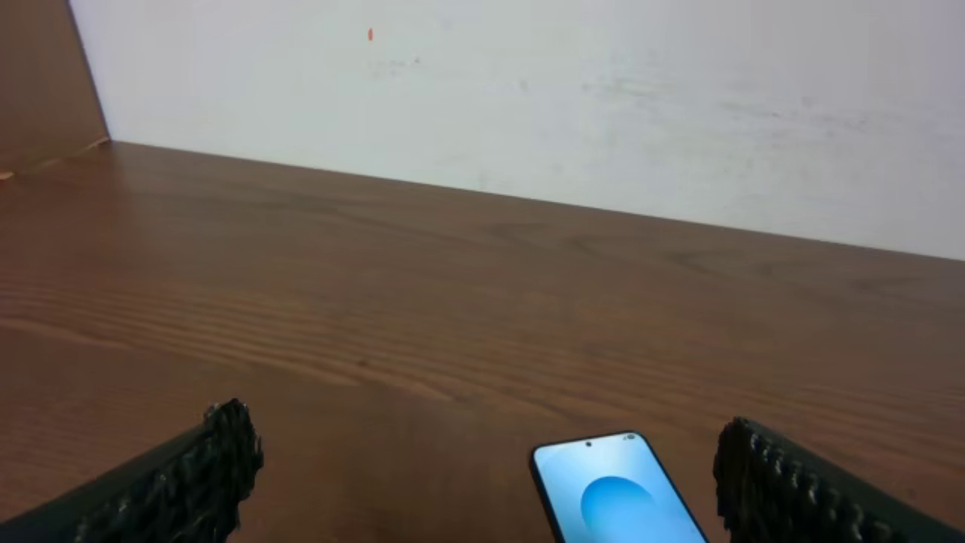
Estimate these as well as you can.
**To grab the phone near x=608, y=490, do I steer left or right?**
right

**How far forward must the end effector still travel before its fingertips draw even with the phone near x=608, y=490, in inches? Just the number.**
4.5

